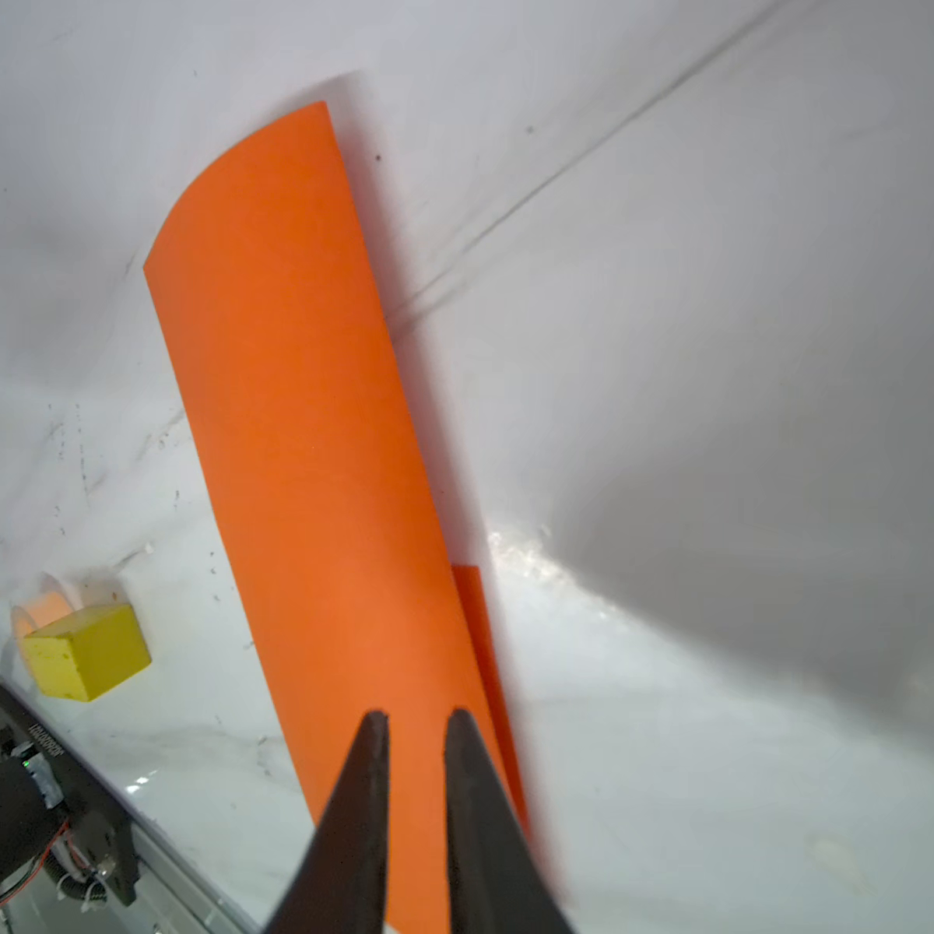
Taking max over x of the image's centre point and the yellow wooden block at (84, 653), which would be picked, the object or the centre?
Answer:
the centre
When the gripper slides sideways to push the yellow wooden block at (84, 653), which side of the gripper trails, left or right, from the camera's view?
Answer:
right
